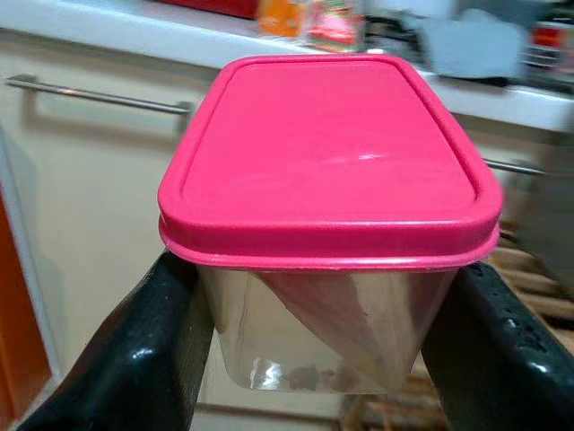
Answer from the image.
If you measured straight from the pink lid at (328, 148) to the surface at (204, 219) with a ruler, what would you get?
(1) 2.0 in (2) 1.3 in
2
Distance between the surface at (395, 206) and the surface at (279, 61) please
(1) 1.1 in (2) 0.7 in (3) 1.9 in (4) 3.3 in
4
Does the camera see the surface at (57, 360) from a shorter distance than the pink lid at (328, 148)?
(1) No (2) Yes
1
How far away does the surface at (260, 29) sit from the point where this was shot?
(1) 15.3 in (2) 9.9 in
1
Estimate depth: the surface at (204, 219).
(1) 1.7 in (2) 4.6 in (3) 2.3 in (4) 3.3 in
3
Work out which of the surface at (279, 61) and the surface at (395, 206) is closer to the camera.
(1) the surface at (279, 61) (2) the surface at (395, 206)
2
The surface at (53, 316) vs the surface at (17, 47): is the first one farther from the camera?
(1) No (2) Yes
2
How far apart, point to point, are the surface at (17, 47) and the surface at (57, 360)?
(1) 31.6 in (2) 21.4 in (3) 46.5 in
2
